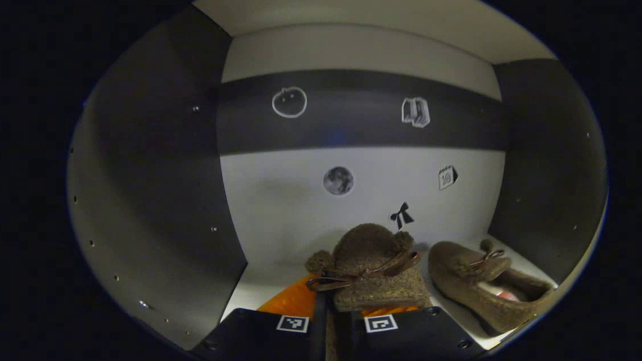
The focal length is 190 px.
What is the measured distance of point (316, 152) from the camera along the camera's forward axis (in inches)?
8.46

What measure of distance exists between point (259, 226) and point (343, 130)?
188 mm

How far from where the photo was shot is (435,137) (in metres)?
0.20

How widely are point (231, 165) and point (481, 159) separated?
0.38 meters

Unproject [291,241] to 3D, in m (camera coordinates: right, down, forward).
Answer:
(-0.044, 0.101, 0.252)

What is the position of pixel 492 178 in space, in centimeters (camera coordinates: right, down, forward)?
(30.4, -0.8, 21.5)

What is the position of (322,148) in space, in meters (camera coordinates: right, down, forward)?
(0.001, -0.044, 0.213)

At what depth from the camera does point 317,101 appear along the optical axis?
19.7 centimetres

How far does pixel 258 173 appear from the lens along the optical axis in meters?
0.22

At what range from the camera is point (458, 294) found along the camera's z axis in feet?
0.41

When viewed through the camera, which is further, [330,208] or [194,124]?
[330,208]

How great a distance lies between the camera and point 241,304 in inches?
6.75

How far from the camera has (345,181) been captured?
22.5 centimetres

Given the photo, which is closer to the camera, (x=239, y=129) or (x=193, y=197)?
(x=193, y=197)

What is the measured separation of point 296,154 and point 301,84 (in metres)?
0.10

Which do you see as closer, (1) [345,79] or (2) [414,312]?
(2) [414,312]

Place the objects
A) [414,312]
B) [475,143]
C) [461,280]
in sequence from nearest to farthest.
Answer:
[414,312]
[461,280]
[475,143]

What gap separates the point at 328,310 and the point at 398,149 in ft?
0.68

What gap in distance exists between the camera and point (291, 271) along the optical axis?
0.833ft

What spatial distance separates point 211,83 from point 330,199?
23.4cm

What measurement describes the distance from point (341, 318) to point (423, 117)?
0.25 m

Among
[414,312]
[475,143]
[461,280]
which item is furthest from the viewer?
[475,143]

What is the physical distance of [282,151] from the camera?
215mm
